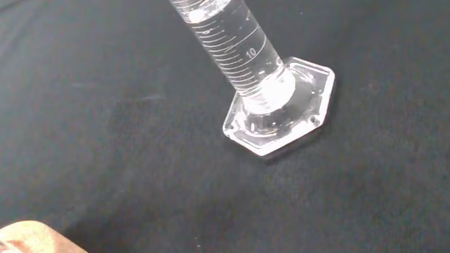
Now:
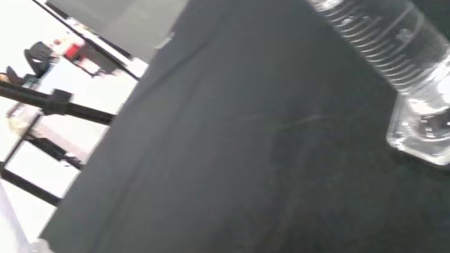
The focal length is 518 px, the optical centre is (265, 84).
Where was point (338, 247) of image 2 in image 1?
[168, 214]
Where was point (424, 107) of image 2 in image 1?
[254, 108]
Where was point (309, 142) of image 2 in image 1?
[149, 119]
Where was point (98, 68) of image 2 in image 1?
out of view
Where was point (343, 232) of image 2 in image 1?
[174, 203]
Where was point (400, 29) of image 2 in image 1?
[249, 48]
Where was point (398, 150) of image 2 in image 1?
[230, 139]
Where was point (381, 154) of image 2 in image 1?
[215, 140]
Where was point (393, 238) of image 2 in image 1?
[216, 210]
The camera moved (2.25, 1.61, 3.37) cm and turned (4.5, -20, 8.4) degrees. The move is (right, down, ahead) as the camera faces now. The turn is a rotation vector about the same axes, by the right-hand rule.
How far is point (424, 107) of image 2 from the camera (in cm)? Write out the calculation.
Same point in image 1: (254, 108)
Lens distortion: small
With the camera's turn undone = (254, 108) rotated by (-4.5, 20, -8.4) degrees = (448, 139)
Parallax in y = 139 − 107 = 32 px
Pixels from centre = 139 − 84 = 55 px
Depth = (focal length × move down − pixels from centre × move ahead) ÷ parallax = (518 × 1.61 − 55 × 3.37) ÷ 32 = (833.98 − 185.35) ÷ 32 = 648.63 ÷ 32 = 20.3 cm
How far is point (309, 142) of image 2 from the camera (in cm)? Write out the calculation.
Same point in image 1: (149, 119)
Lens distortion: small
With the camera's turn undone = (149, 119) rotated by (-4.5, 20, -8.4) degrees = (341, 163)
Parallax in x = 341 − 309 = 32 px
Pixels from centre = 341 − 265 = 76 px
Depth = (focal length × move right − pixels from centre × move ahead) ÷ parallax = (518 × 2.25 − 76 × 3.37) ÷ 32 = (1165.5 − 256.12) ÷ 32 = 909.38 ÷ 32 = 28.4 cm
